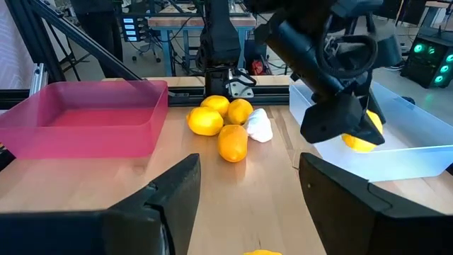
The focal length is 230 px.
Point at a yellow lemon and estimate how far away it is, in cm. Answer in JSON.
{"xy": [205, 120], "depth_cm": 42.4}
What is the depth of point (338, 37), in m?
0.279
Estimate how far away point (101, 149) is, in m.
0.377
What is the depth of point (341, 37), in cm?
27.7
